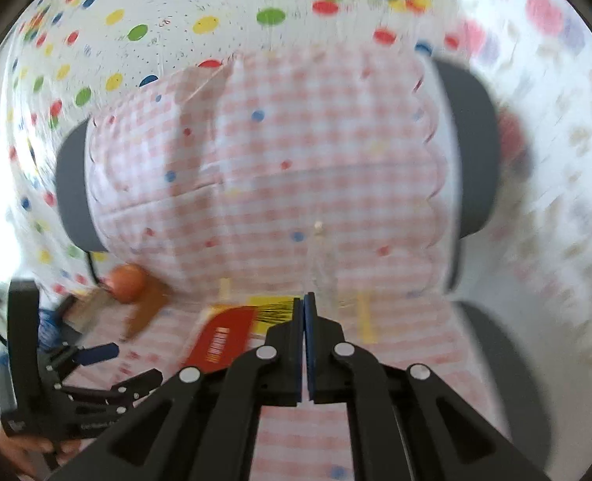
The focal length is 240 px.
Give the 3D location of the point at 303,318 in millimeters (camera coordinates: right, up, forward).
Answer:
(4, -36, 106)

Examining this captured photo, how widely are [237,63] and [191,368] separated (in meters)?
0.338

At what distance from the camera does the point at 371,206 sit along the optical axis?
28.7cm

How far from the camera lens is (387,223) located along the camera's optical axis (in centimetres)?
29.4

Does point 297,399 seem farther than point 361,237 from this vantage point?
No

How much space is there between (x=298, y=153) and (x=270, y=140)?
37 mm

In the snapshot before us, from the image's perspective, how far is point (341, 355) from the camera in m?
0.075

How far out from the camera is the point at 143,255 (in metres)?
0.351

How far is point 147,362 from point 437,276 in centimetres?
41.7

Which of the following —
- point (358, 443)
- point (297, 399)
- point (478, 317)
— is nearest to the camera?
point (358, 443)

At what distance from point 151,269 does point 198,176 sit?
20.7 centimetres

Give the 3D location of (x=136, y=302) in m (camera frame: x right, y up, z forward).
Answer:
(-0.284, -0.108, 0.353)

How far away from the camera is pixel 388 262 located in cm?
31.8

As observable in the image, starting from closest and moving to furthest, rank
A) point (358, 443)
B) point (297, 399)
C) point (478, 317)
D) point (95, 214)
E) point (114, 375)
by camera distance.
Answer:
1. point (358, 443)
2. point (297, 399)
3. point (114, 375)
4. point (478, 317)
5. point (95, 214)

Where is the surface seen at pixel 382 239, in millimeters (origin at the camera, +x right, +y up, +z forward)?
(114, 1, 305)

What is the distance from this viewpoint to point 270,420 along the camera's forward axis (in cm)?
18.3

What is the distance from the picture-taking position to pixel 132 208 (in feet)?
0.997

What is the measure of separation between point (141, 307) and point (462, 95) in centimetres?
57.1

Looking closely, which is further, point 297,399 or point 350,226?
point 350,226

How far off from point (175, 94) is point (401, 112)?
0.945ft

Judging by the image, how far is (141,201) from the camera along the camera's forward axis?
0.296 meters

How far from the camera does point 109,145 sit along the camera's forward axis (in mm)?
284
